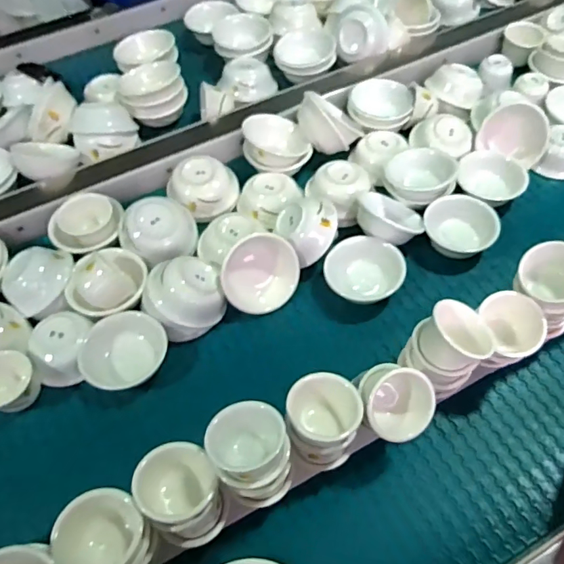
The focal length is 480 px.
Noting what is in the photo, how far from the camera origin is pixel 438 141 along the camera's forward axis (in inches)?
32.14

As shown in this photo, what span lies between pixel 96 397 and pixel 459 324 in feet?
1.534

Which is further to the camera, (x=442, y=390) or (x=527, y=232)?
(x=527, y=232)

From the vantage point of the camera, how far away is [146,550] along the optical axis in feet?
1.488

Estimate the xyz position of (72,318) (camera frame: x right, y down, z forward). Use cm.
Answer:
(-27.9, 5.9, 66.6)

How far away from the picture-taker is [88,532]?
0.460 metres

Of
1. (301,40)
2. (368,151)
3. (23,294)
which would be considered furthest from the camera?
(301,40)

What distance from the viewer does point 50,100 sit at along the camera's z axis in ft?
2.817

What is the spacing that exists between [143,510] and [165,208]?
16.70 inches

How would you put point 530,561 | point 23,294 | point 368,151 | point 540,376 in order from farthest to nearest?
1. point 368,151
2. point 23,294
3. point 540,376
4. point 530,561

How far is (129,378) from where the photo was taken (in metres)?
0.629

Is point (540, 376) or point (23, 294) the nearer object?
point (540, 376)

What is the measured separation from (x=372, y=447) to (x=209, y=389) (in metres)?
0.226

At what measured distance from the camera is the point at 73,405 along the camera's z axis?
24.89 inches

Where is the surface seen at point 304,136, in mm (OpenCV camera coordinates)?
(44, -232, 840)

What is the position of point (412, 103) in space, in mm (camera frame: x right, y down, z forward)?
(230, -296, 857)

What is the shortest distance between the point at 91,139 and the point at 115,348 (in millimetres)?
409

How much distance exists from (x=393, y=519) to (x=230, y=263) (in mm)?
386

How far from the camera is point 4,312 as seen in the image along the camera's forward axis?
0.673 m

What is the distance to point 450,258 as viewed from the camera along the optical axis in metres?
0.725

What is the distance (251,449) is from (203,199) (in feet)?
1.467

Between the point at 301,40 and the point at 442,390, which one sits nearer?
the point at 442,390

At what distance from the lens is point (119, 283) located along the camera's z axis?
709 mm
